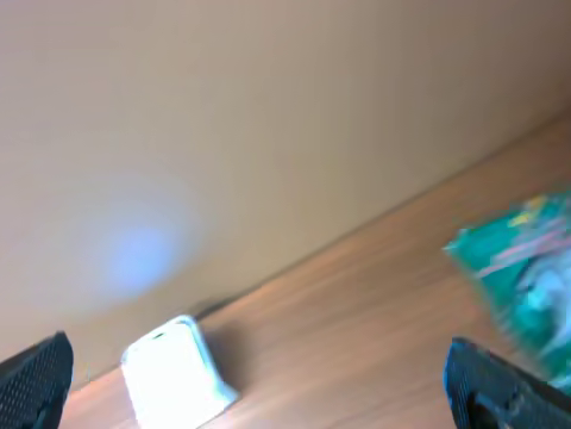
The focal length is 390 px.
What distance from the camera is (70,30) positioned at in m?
0.298

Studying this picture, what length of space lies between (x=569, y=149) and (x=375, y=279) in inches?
12.07

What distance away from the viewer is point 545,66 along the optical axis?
0.500 metres

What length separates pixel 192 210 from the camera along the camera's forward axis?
466mm

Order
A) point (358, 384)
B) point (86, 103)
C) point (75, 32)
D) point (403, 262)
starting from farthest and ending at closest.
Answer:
point (403, 262) > point (358, 384) > point (86, 103) > point (75, 32)

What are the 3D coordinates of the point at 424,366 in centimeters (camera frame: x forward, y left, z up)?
(46.1, -16.1, -17.7)

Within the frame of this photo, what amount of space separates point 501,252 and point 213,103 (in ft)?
1.244

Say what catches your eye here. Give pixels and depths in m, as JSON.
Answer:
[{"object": "beige wall", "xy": [274, 109], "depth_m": 0.410}, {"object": "green packet", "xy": [547, 299], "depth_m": 0.432}, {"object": "wooden table", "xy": [357, 322], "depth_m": 0.523}, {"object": "white box", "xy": [173, 372], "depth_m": 0.512}, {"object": "bluish glow", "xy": [137, 255], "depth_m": 0.485}]

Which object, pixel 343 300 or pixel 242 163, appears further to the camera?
pixel 343 300

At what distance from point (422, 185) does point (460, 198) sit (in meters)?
0.054

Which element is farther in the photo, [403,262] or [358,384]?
[403,262]

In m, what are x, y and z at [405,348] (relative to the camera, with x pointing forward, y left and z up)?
(0.480, -0.145, -0.163)

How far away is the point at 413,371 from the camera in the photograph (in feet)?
1.513

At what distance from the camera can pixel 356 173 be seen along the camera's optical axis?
0.517 metres

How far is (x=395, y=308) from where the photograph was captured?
514 millimetres

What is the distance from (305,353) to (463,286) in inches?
8.66

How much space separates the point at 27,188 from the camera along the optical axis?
374 mm

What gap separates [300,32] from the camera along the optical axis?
365 millimetres
